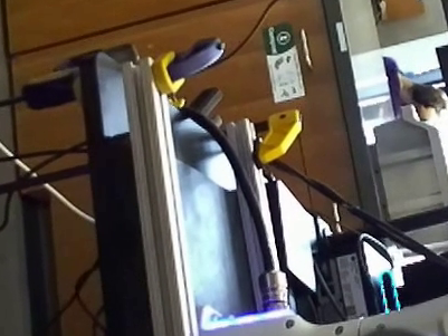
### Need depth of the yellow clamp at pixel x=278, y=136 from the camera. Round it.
The depth is 89 cm.

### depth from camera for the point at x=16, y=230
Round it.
Approximately 213 cm.

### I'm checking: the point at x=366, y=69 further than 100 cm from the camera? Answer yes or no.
yes

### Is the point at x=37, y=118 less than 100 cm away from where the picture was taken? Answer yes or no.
no

